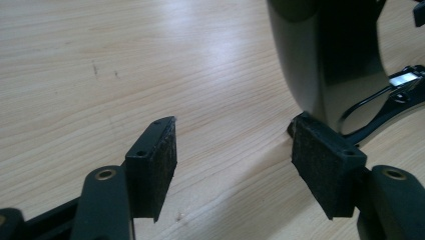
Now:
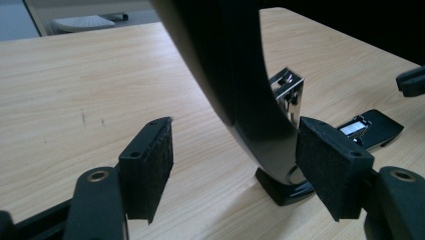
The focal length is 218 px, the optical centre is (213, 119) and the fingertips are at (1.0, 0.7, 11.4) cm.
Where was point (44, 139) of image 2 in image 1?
[55, 90]
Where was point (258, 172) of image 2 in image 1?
[291, 126]
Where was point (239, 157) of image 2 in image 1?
[267, 112]
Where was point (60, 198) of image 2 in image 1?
[76, 149]
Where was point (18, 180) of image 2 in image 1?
[30, 130]
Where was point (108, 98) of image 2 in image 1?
[121, 50]
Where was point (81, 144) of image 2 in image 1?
[95, 96]
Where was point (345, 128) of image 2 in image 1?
[395, 78]
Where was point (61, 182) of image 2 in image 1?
[76, 133]
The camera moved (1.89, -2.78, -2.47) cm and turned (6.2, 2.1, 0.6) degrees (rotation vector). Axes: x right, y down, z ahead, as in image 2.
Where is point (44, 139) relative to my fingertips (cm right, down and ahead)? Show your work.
In image 1: (55, 90)
Lens distortion: small
Corrected for the turn = (55, 90) rotated by (-6.2, -2.1, -0.6) degrees = (44, 115)
Shift in y = 115 − 139 = -24 px
Pixels from centre = 115 − 119 = -4 px
Depth = (focal length × move down − pixels from centre × move ahead) ÷ shift = (218 × (-2.78) − (-4) × (-2.47)) ÷ (-24) = (-606.04 − 9.88) ÷ (-24) = -615.92 ÷ (-24) = 25.7 cm
Right of the camera ≈ -20.1 cm
Down from the camera ≈ 2.4 cm
From the fingertips = (right, down, depth) − fingertips = (-20.1, 2.4, 25.7) − (1.0, 0.7, 11.4) = (-21.1, 1.7, 14.3) cm
Between the fingers? no
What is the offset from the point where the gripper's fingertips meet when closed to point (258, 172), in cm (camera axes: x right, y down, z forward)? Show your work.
In image 1: (291, 126)
Lens distortion: small
Corrected for the turn = (291, 126) rotated by (-6.2, -2.1, -0.6) degrees = (283, 149)
Shift in x = 283 − 258 = 25 px
Pixels from centre = 283 − 213 = 70 px
Depth = (focal length × move right − pixels from centre × move ahead) ÷ shift = (218 × 1.89 − 70 × (-2.47)) ÷ 25 = (412.02 − (-172.9)) ÷ 25 = 584.92 ÷ 25 = 23.4 cm
Right of the camera = (x − centre x) × depth ÷ focal length = (258 − 213) × 23.4 ÷ 218 = 4.8 cm
Down from the camera = (y − centre y) × depth ÷ focal length = (172 − 119) × 23.4 ÷ 218 = 5.7 cm
From the fingertips = (right, down, depth) − fingertips = (4.8, 5.7, 23.4) − (1.0, 0.7, 11.4) = (3.8, 5.0, 12.0) cm
Between the fingers? no
